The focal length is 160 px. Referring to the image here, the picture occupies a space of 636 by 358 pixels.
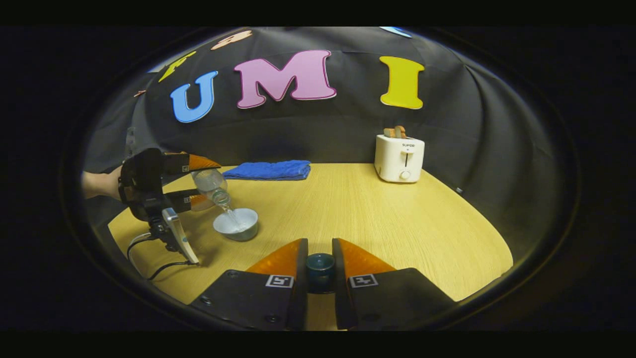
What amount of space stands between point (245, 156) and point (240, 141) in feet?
0.272

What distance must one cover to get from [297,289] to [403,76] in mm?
678

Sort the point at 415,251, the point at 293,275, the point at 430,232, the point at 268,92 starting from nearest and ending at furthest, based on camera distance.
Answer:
the point at 293,275 < the point at 415,251 < the point at 430,232 < the point at 268,92

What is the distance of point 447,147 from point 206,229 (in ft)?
2.968

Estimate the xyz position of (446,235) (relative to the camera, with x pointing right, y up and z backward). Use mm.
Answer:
(239, -112, -212)

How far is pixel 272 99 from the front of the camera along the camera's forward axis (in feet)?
1.626

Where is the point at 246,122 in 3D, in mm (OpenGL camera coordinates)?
(-294, 276, -552)

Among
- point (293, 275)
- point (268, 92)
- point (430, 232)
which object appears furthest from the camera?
point (268, 92)

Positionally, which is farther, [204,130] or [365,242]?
[204,130]

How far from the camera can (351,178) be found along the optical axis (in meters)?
0.506

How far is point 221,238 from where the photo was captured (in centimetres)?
23.9

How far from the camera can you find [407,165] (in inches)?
16.33

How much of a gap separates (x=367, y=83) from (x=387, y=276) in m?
0.600

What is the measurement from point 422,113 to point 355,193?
0.462 meters

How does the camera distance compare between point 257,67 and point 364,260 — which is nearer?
point 364,260

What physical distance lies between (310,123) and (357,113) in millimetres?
179

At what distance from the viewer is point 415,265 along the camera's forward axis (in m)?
0.170

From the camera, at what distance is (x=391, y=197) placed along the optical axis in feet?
1.235

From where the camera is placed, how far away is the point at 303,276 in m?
0.079

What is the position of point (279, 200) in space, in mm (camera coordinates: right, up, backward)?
(-99, -50, -386)

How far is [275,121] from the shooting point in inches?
21.62

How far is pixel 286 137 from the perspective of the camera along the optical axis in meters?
0.588

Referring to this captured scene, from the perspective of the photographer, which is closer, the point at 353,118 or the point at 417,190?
the point at 417,190
